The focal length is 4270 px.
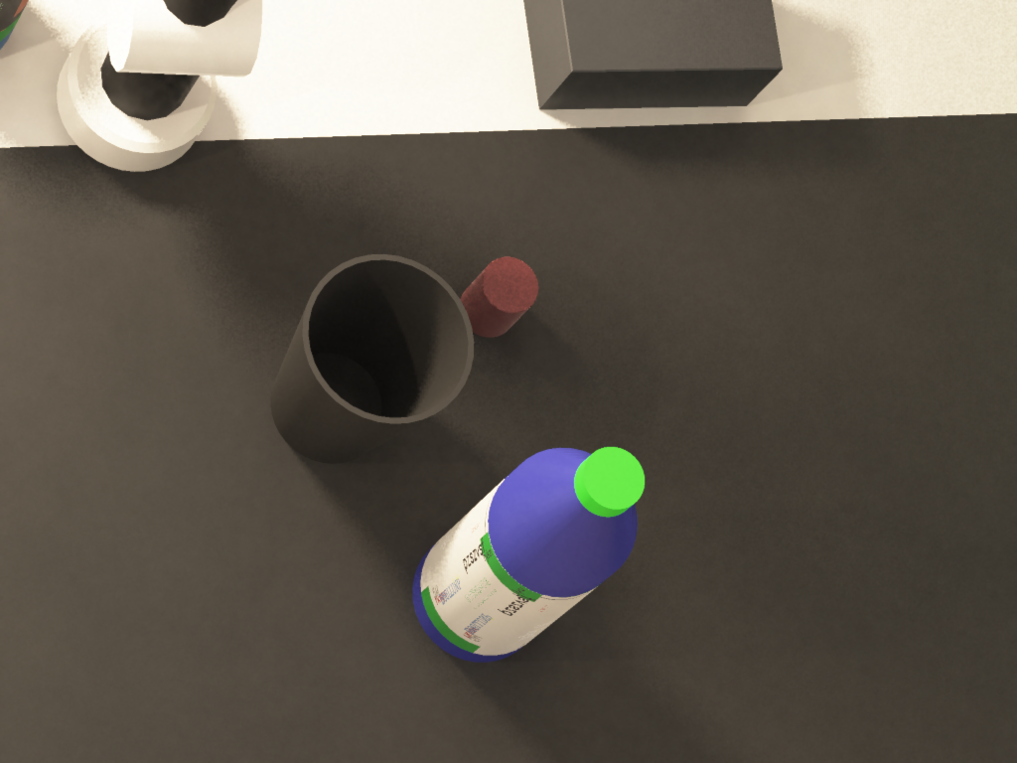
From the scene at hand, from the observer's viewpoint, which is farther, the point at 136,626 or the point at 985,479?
the point at 985,479

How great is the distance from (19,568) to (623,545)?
0.30 meters

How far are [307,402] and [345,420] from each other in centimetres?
2.7

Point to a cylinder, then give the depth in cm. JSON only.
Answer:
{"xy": [500, 296], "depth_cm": 217.7}

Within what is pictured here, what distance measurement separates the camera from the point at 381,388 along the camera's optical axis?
2178 millimetres

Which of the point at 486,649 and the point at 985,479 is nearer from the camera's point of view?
the point at 486,649

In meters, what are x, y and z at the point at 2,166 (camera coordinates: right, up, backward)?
(-0.256, 0.109, -2.160)

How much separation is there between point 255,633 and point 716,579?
0.25 metres

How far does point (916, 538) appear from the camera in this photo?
2253 millimetres

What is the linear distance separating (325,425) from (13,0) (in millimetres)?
258

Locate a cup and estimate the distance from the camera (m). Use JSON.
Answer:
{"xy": [370, 358], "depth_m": 2.172}

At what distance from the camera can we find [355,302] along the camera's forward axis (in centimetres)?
212.6

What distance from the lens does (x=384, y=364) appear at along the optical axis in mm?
2166

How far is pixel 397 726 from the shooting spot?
213.3 cm

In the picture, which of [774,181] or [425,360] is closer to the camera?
[425,360]

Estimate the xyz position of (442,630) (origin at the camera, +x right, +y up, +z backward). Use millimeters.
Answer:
(-33, -124, -2135)

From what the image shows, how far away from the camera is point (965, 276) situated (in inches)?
90.95

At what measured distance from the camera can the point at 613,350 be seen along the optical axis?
2.23 m

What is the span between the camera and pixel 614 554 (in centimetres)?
201.8
